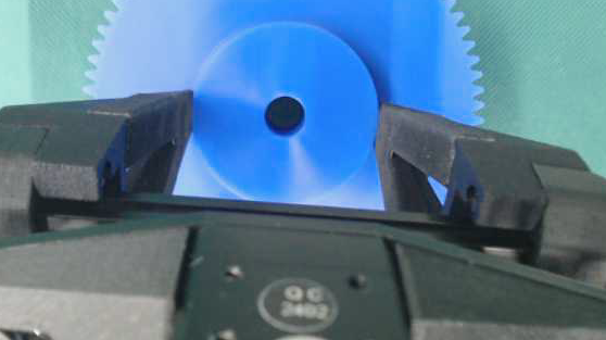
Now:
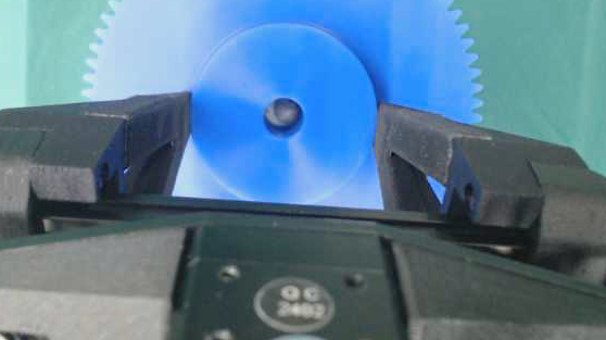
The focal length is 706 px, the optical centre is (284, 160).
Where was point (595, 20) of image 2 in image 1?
out of view
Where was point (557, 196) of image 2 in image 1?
moved
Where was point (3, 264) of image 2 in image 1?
moved
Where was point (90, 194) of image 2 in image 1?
moved
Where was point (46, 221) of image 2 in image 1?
moved
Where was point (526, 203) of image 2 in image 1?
moved
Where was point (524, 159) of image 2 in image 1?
on the gripper
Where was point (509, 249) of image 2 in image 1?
moved
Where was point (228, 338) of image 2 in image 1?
on the gripper
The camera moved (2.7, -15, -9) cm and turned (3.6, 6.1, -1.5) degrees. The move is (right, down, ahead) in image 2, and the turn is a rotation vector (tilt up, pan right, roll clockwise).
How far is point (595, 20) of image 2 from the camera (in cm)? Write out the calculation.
Same point in image 1: out of view, so can't triangulate
Depth ≈ 27.6 cm
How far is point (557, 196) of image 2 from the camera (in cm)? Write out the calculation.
Same point in image 1: it moved, so can't triangulate
Depth ≈ 11.9 cm
